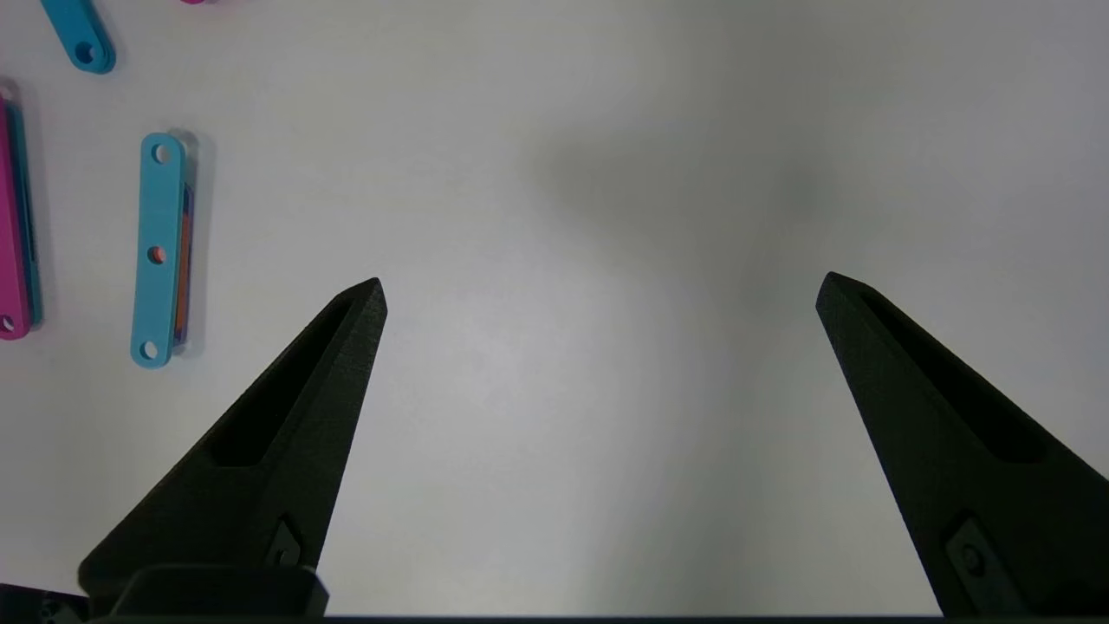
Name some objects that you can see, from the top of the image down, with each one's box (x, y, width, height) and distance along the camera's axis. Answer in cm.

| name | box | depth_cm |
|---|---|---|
| pink plastic strip | [0, 114, 32, 226] | 29.3 |
| blue plastic strip | [131, 133, 55, 235] | 27.4 |

